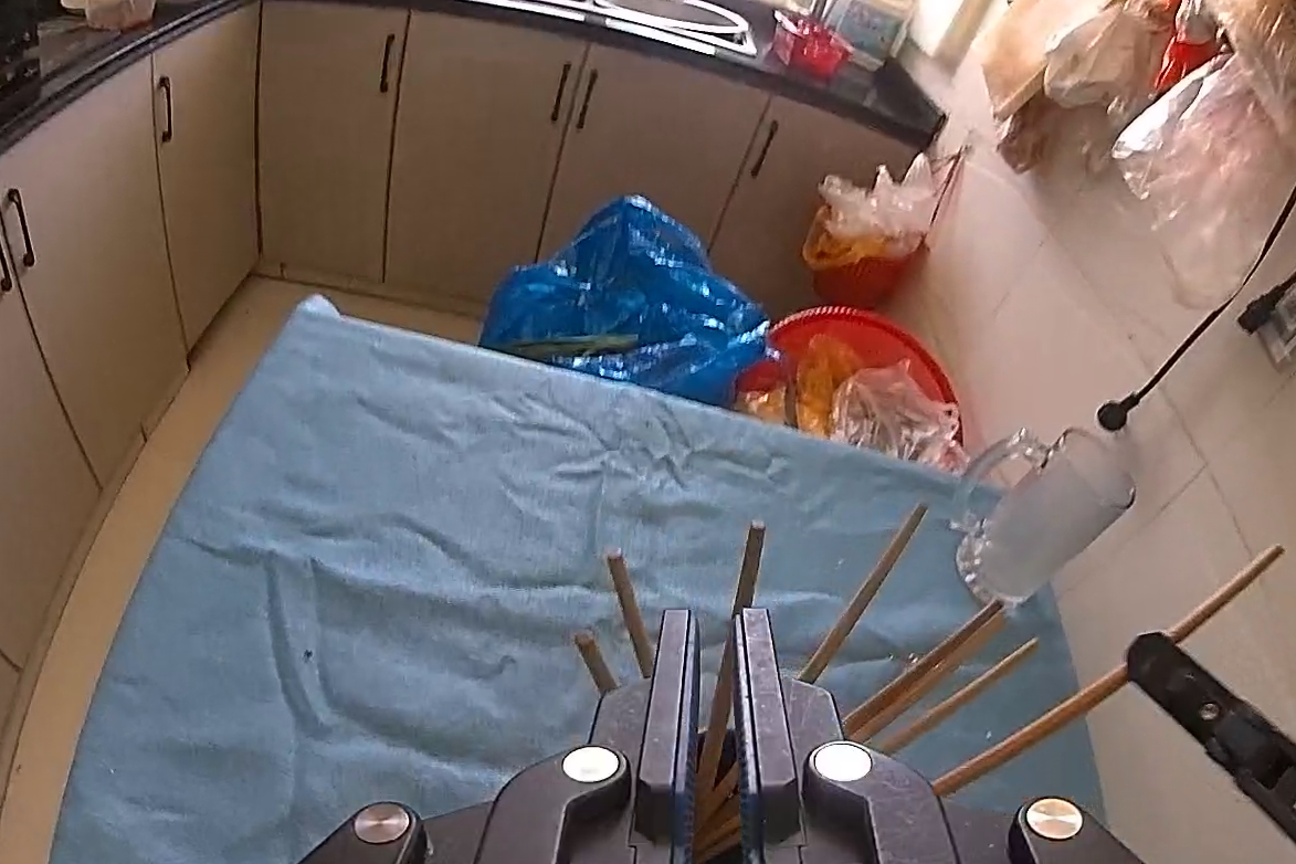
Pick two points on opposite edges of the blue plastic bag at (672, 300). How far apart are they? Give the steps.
Actual size ~ 28.5 cm
Edges: (537, 265), (766, 325)
Apparent size = sqrt((766 - 537)**2 + (325 - 265)**2) = 237 px
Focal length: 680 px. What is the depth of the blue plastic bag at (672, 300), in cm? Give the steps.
Depth = focal length * actual size / apparent size = 680 * 28.5 / 237 = 81.8 cm
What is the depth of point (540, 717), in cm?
35.7
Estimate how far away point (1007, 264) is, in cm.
94.4
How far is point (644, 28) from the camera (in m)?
1.11
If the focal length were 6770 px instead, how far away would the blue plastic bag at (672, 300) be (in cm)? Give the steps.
Depth = focal length * actual size / apparent size = 6770 * 28.5 / 237 = 814.1 cm
